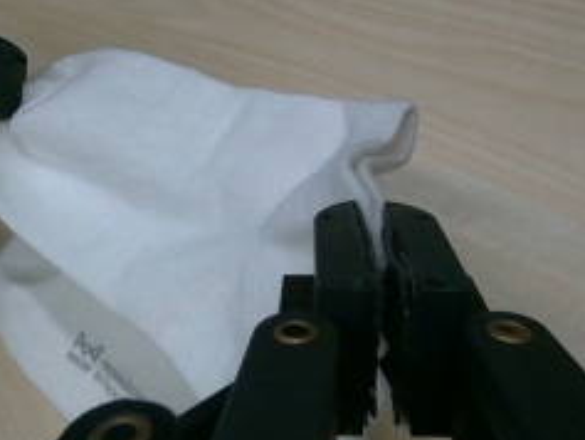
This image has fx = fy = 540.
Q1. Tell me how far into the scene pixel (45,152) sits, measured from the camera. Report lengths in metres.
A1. 0.182

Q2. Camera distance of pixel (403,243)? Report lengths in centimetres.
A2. 8.7

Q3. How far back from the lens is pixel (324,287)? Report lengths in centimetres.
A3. 7.6

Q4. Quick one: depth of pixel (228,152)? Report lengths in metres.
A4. 0.161

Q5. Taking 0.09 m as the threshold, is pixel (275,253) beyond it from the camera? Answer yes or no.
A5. Yes

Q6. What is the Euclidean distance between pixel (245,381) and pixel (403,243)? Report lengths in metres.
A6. 0.038

